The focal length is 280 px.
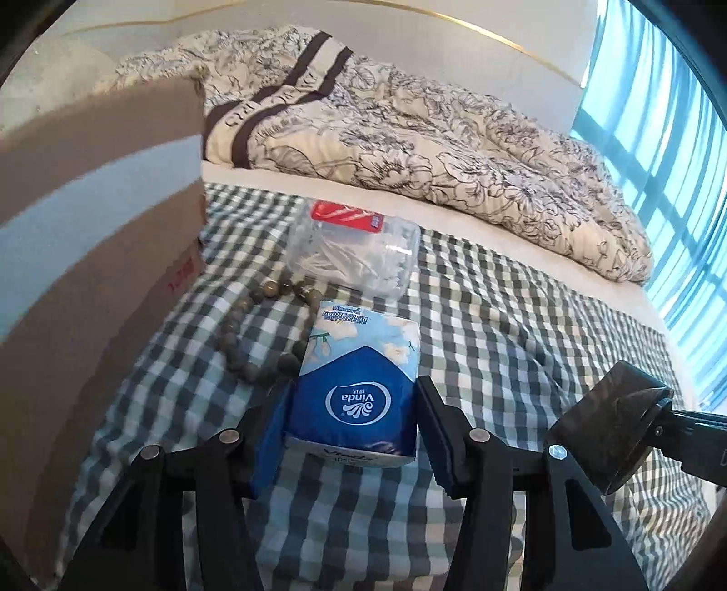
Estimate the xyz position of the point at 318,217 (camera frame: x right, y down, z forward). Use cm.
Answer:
(-2.3, -6.3, 18.1)

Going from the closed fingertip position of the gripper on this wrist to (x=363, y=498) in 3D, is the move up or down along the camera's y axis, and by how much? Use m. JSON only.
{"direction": "down", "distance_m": 0.052}

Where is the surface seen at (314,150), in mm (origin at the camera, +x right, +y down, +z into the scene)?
(-57, -237, 362)

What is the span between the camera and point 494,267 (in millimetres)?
280

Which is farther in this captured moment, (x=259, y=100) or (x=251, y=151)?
(x=259, y=100)

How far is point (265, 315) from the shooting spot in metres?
0.18

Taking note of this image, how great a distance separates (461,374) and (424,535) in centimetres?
10.8

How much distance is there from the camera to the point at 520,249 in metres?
0.36

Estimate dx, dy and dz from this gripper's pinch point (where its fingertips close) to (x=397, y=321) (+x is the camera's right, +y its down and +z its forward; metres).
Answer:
(0.022, -0.030, 0.005)

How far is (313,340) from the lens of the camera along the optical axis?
0.12 m

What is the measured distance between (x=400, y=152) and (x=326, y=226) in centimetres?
26.7

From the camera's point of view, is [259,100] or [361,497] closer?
[361,497]

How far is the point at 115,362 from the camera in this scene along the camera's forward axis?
0.10 metres

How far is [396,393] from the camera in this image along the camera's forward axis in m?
0.11

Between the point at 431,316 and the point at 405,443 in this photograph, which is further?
the point at 431,316

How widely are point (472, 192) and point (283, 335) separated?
344mm

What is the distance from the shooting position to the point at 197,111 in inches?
4.41

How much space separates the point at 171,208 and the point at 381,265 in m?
0.14

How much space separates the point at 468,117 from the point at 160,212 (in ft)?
2.38

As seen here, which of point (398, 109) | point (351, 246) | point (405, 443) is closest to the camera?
point (405, 443)

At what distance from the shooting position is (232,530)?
0.04 m

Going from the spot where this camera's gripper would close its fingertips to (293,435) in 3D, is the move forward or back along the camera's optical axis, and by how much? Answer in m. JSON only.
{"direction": "back", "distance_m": 0.036}

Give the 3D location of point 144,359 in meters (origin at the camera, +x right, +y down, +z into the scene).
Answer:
(-0.126, 0.029, 0.133)

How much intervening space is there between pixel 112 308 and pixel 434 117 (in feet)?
2.32

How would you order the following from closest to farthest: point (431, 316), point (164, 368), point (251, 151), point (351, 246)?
point (164, 368), point (351, 246), point (431, 316), point (251, 151)

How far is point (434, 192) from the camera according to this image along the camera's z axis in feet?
1.23

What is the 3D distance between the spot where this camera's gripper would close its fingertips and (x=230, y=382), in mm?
67
